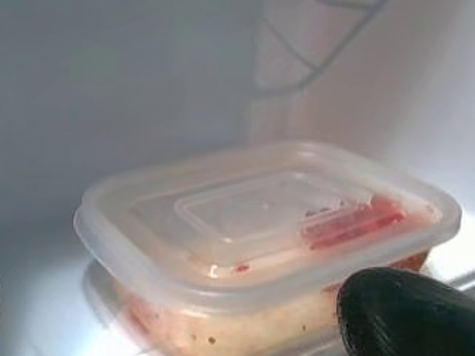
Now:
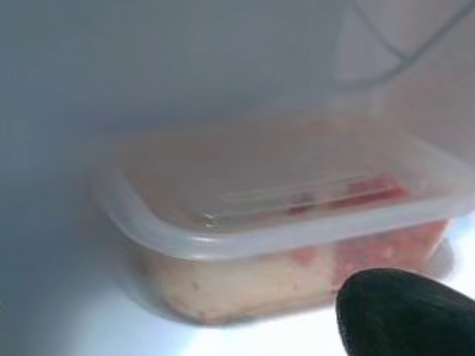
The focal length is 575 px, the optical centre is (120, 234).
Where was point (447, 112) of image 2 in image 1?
[350, 113]
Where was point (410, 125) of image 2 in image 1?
[323, 125]
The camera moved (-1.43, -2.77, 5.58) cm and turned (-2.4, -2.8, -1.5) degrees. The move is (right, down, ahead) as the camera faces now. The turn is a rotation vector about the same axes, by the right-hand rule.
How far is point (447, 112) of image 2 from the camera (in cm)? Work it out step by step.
In image 1: (350, 113)
Lens distortion: small
Without the rotation = (350, 113) rotated by (2.4, 2.8, 1.5) degrees = (389, 91)
Disparity in x = 389 − 447 = -58 px
Pixels from centre = 389 − 120 = 269 px
Depth = (focal length × move right − pixels from centre × move ahead) / disparity = (575 × (-1.43) − 269 × 5.58) / (-58) = (-822.25 − 1501.02) / (-58) = -2323.27 / (-58) = 40.1 cm
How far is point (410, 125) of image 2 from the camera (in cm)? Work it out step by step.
In image 1: (323, 125)
Lens distortion: small
Without the rotation = (323, 125) rotated by (2.4, 2.8, 1.5) degrees = (360, 103)
Disparity in x = 360 − 410 = -50 px
Pixels from centre = 360 − 120 = 240 px
Depth = (focal length × move right − pixels from centre × move ahead) / disparity = (575 × (-1.43) − 240 × 5.58) / (-50) = (-822.25 − 1339.2) / (-50) = -2161.45 / (-50) = 43.2 cm
